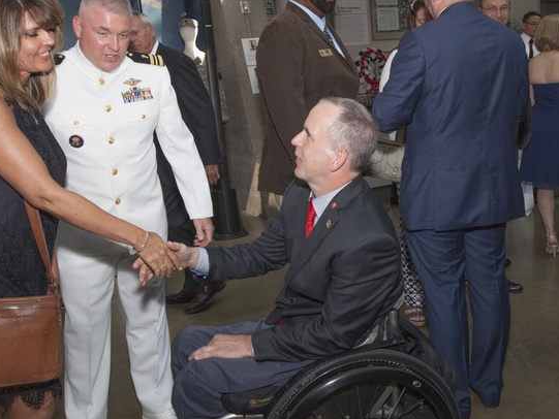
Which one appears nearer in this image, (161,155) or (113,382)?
(113,382)

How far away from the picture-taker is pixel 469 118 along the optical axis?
7.50ft

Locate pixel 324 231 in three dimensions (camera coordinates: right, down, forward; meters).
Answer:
(0.12, 0.06, 1.73)

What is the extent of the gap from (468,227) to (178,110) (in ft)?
3.60

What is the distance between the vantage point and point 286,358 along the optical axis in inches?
65.3

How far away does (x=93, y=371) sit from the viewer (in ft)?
7.27

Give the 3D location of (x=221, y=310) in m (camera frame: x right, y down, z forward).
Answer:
(-0.35, 0.60, 3.76)

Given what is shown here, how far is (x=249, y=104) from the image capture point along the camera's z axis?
19.9 feet

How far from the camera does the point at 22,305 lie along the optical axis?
146cm

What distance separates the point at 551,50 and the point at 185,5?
3.13 m

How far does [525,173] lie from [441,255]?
2.44 m

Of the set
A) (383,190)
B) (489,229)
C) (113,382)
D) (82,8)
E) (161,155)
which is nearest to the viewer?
(82,8)

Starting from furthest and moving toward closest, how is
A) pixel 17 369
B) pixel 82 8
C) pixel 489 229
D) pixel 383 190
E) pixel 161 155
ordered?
pixel 383 190 > pixel 161 155 > pixel 489 229 > pixel 82 8 > pixel 17 369

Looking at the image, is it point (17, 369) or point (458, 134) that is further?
point (458, 134)

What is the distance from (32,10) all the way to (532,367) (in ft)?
8.08

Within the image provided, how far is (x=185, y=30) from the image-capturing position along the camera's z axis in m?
5.58

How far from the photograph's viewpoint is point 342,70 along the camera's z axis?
3112 mm

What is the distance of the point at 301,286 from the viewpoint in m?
1.73

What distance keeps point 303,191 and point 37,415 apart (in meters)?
0.99

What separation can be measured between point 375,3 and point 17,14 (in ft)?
23.3

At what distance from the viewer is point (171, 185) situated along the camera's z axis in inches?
135

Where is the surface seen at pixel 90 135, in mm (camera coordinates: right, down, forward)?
(-620, -244, 2047)

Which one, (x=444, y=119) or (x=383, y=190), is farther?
(x=383, y=190)
